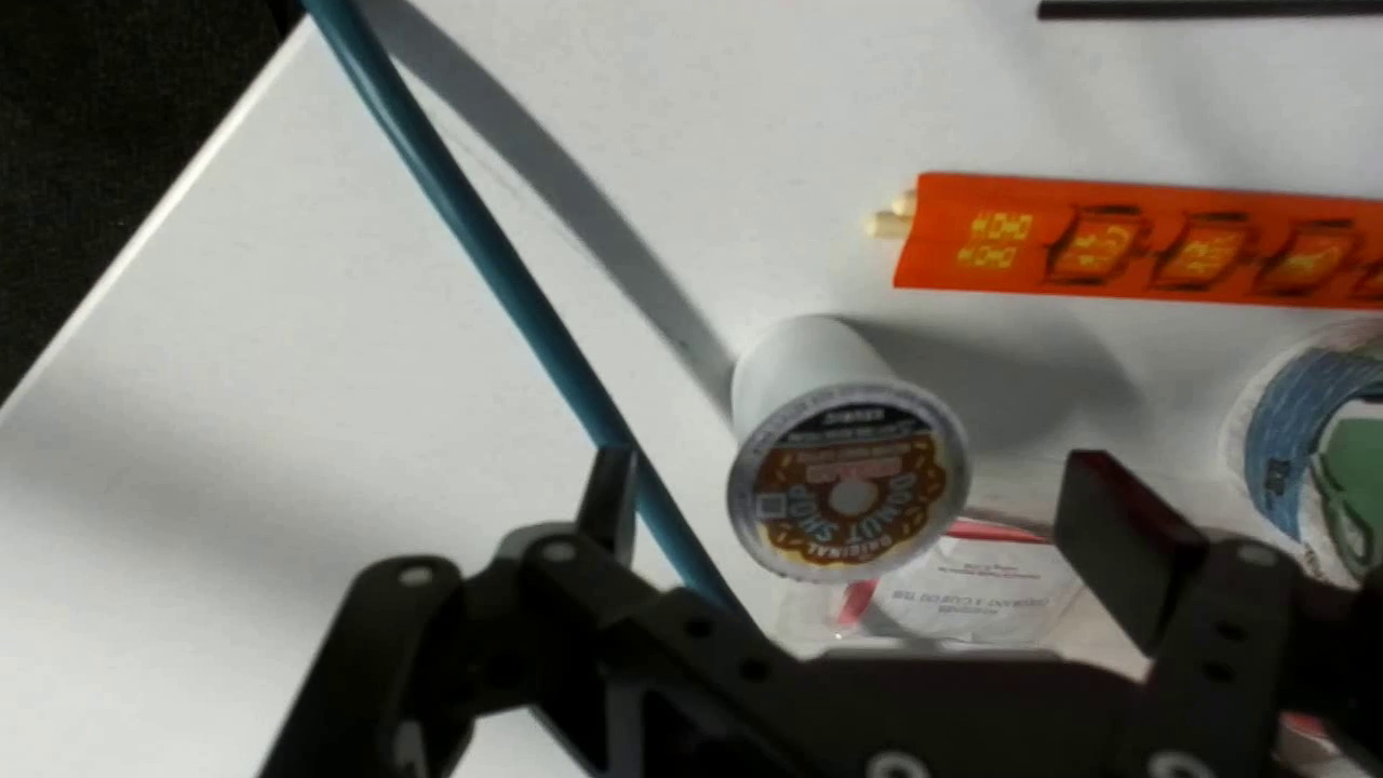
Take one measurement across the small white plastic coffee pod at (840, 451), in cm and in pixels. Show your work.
Physical size ≈ 4.6 cm
Endpoints: (739, 444), (968, 461)
Size in pixels = √((968 - 739)² + (461 - 444)²) = 230 px
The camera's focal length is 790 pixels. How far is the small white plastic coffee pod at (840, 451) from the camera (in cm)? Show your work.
Depth = focal length × physical size / size in pixels = 790 × 4.6 / 230 = 15.8 cm
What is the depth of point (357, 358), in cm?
18.5
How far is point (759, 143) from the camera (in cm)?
16.7
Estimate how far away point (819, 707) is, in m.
0.077
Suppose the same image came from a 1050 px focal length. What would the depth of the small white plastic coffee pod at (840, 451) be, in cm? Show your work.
Depth = focal length × physical size / size in pixels = 1050 × 4.6 / 230 = 21.0 cm
